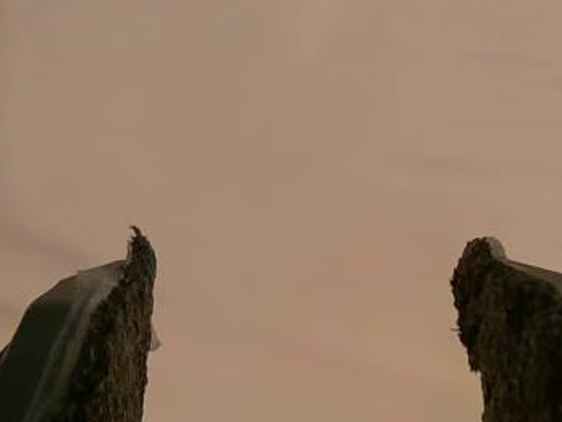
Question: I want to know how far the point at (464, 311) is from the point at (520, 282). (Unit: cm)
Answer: 2.2 centimetres

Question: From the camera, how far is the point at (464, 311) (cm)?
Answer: 10.9 centimetres

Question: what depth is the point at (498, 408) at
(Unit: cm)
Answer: 9.3 centimetres

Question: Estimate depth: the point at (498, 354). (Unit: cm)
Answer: 9.4 centimetres

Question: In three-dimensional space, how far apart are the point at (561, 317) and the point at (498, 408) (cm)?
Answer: 2.1 centimetres

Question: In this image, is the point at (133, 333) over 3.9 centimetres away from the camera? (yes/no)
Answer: yes

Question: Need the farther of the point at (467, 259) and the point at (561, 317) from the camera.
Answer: the point at (467, 259)

